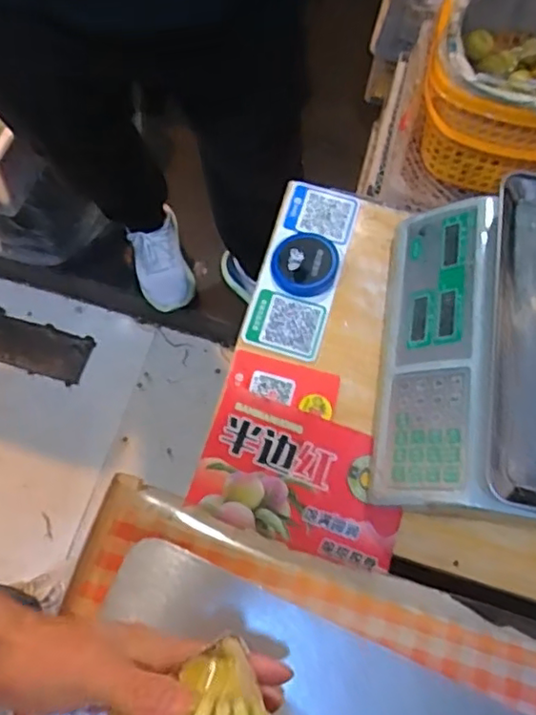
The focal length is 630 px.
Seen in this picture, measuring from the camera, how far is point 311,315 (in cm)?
72.3

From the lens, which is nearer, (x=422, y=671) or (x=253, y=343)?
(x=422, y=671)

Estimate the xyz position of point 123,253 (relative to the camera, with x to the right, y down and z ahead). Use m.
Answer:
(-0.324, -0.234, 1.406)

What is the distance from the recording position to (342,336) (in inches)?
28.17

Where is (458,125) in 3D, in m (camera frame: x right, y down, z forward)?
(0.318, -0.388, 1.048)

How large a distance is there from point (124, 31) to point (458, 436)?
616 millimetres

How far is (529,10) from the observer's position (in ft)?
3.875

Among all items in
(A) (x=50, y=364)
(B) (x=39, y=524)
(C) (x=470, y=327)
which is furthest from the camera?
(A) (x=50, y=364)

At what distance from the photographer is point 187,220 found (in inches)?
54.34

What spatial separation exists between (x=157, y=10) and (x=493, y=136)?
23.39 inches

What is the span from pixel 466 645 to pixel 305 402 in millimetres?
293

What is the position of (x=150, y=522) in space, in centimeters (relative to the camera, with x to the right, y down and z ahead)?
(-8.6, 11.9, 46.5)

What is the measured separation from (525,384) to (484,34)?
92.4 cm

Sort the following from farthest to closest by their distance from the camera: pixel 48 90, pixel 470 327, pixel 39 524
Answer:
1. pixel 39 524
2. pixel 48 90
3. pixel 470 327

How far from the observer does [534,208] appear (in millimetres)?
647

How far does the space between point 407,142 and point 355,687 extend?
103.5 centimetres

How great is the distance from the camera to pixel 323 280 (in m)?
0.722

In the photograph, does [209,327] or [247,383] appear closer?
[247,383]

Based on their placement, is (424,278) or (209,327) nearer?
(424,278)

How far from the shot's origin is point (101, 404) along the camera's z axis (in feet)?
4.457

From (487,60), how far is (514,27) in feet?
0.337

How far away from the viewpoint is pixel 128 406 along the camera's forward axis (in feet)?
4.452

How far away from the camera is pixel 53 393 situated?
136.3cm
